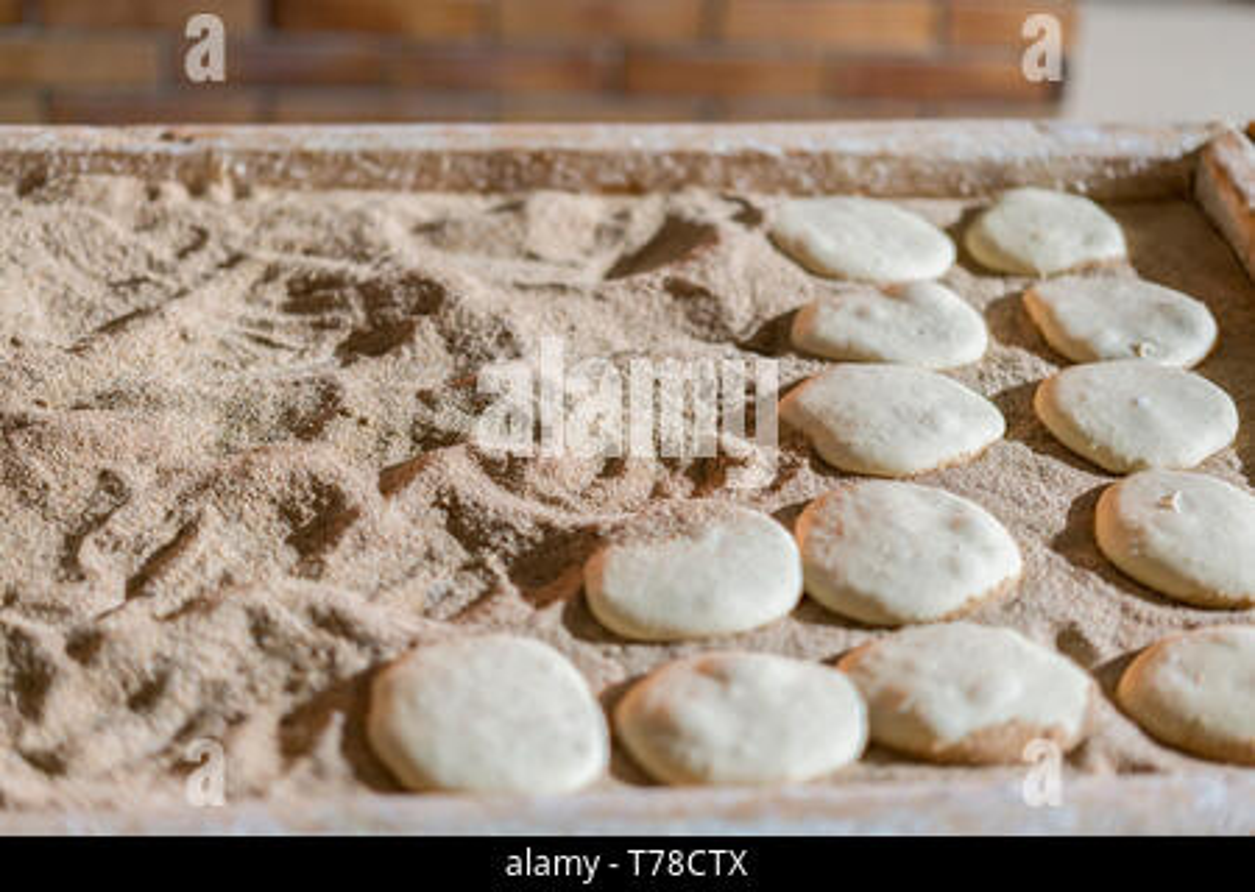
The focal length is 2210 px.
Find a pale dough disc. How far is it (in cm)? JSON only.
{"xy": [969, 692], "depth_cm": 105.7}
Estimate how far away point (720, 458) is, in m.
1.242
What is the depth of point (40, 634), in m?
1.080
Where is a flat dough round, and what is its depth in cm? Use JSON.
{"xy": [743, 720], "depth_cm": 103.5}
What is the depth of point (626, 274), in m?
1.417
